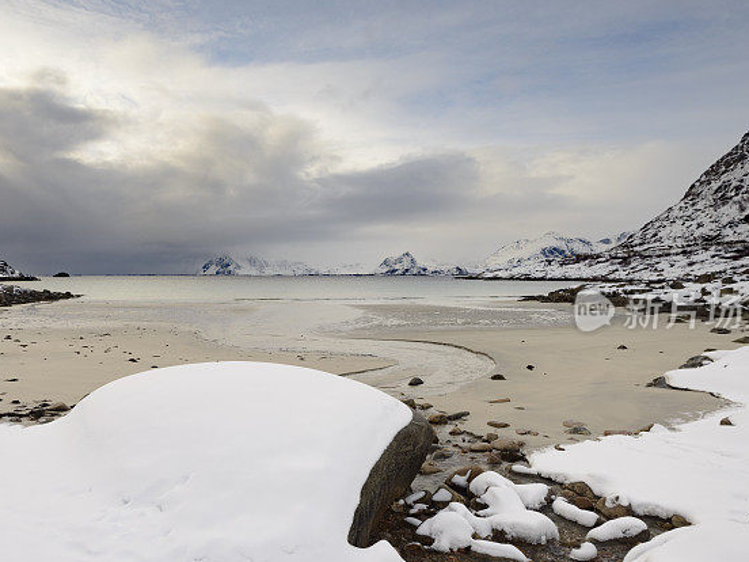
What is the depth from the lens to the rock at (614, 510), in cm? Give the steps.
Edge pixels: (594, 502), (630, 515)
Physical span across the line of sight ≈ 39.4 cm
Span in pixels = √((630 - 594)² + (515 - 502)²) = 38 px
Focal length ≈ 450 px
Distance from the camera = focal length × physical span / span in pixels = 450 × 39.4 / 38 = 466.6 cm
